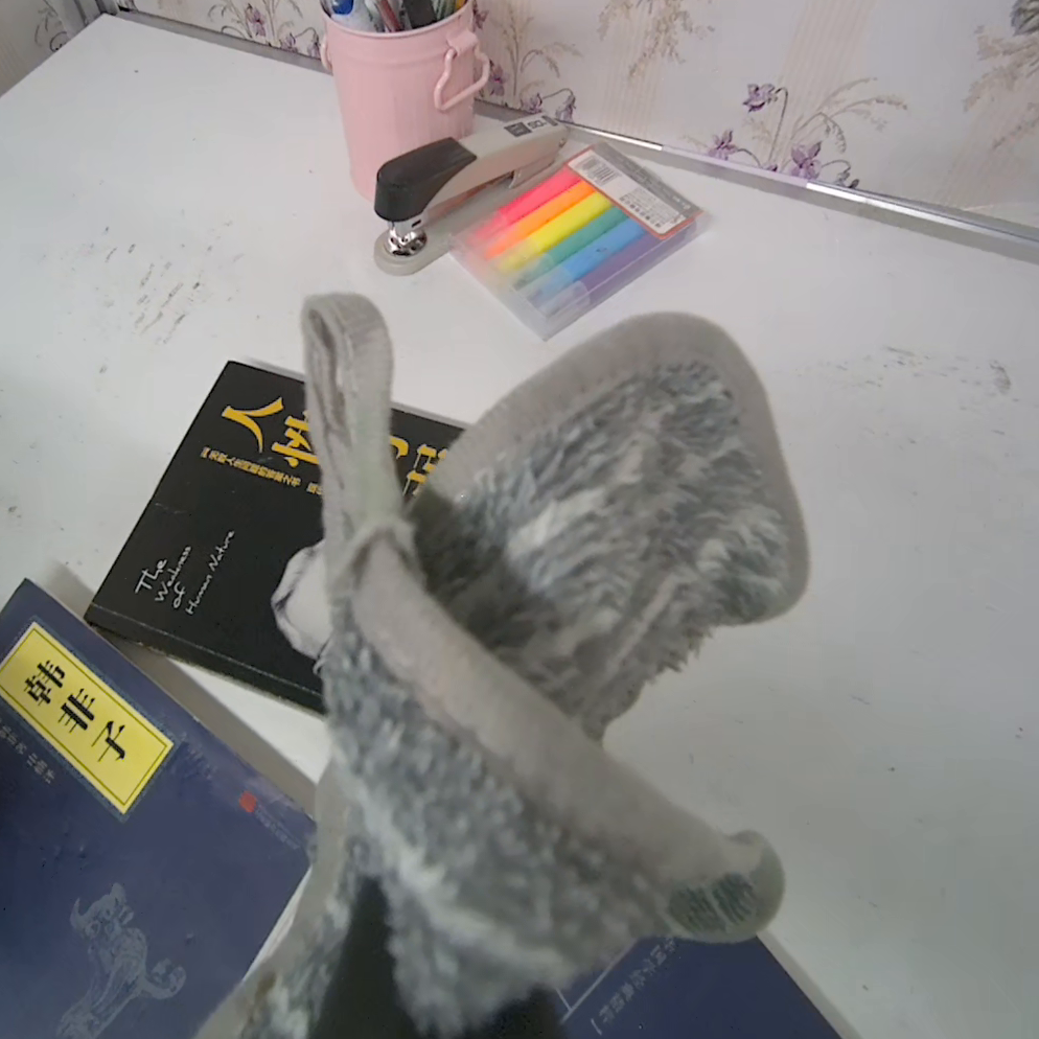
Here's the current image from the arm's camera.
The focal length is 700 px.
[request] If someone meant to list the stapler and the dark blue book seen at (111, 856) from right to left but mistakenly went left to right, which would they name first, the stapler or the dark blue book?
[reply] The dark blue book.
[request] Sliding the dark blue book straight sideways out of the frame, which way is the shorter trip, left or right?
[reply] Left.
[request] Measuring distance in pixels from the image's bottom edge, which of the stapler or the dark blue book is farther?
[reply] The stapler.
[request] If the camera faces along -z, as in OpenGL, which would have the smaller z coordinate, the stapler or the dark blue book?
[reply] The stapler.
